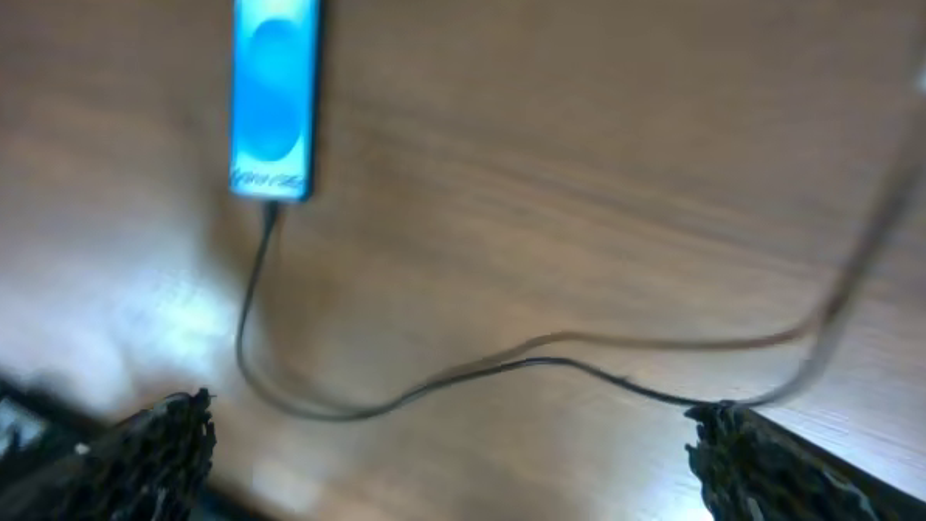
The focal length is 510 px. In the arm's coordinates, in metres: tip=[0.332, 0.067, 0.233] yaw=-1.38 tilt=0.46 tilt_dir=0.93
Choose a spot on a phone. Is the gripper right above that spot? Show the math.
Phone: pixel (276, 2)
Where the gripper would land: (568, 263)
Offset right in the image ≈ -0.215 m
Offset up in the image ≈ 0.183 m
Image right, in the arm's axes = (cos(yaw), sin(yaw)) = (cos(-1.38), sin(-1.38)) = (0.190, -0.982)
Image up, in the arm's axes = (-sin(yaw), cos(yaw)) = (0.982, 0.190)
Move = offset right × image right + offset up × image up = -0.215 × (0.190, -0.982) + 0.183 × (0.982, 0.190) = (0.139, 0.246) m
Target = tip + move = (0.332, 0.067) + (0.139, 0.246) = (0.471, 0.313) m
Distance to move = √(0.139² + 0.246²) = 0.283 m
Lined up (within 0.02 m)? 0.283 ≥ 0.02, so no
